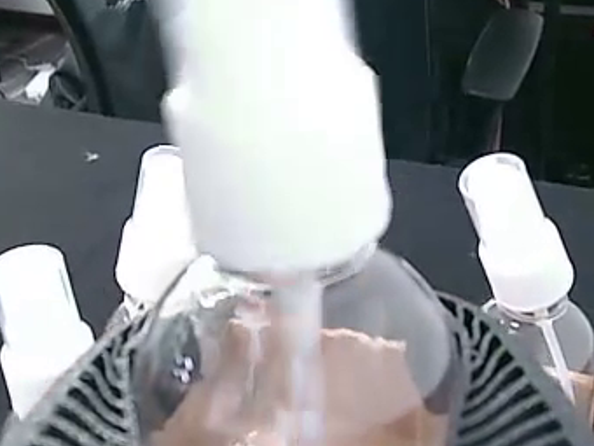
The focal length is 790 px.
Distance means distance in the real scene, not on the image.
- measured distance the spot at (490, 240) to the spot at (462, 341): 11.5 centimeters
- viewer distance to the spot at (48, 179): 51.7 centimeters
- Euclidean the spot at (34, 369)–the spot at (198, 376): 10.8 centimeters
- the spot at (490, 240) distance from viewpoint: 22.2 centimeters
- relative depth the spot at (34, 369) wrt the spot at (462, 341): 9.1 centimeters
- estimated 3D distance, the spot at (580, 345) to the spot at (465, 347): 14.7 centimeters
- closer: the spot at (465, 347) or the spot at (580, 345): The spot at (465, 347)
